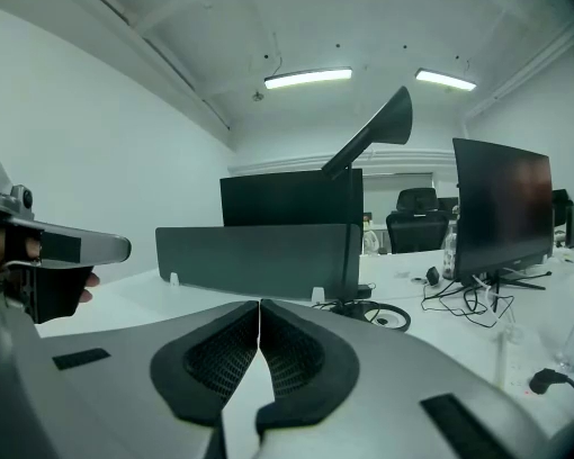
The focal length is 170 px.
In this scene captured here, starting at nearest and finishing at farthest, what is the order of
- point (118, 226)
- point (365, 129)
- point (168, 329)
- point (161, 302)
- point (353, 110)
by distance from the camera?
point (168, 329) → point (365, 129) → point (161, 302) → point (118, 226) → point (353, 110)

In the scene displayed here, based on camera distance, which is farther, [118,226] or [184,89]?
[184,89]

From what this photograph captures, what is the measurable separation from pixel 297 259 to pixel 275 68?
3035mm

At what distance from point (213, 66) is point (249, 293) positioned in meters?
3.283

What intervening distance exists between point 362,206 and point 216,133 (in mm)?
3296

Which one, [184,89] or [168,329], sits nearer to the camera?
[168,329]

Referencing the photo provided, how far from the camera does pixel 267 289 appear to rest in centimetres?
56.8

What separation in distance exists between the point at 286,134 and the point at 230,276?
3409 mm

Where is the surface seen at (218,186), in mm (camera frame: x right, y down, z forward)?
(-1207, -772, 2805)

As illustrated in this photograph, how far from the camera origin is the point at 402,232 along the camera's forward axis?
1.350 m

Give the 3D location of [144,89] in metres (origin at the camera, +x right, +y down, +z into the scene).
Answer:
(-1.512, -1.532, 1.099)

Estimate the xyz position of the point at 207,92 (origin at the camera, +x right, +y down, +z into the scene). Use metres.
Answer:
(-1.308, -2.367, 2.198)

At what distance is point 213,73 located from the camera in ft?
6.617

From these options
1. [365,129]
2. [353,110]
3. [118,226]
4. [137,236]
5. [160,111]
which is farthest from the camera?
[353,110]

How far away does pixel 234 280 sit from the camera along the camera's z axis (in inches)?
22.93

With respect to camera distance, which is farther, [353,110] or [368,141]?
[353,110]

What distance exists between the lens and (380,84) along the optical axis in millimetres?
2351

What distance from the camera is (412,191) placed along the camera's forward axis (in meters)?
1.213

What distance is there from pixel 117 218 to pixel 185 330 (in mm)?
1690

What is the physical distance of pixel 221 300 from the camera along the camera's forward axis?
0.541m

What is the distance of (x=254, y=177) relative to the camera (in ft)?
2.249

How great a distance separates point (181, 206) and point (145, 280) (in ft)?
4.925

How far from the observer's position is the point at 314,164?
3157mm
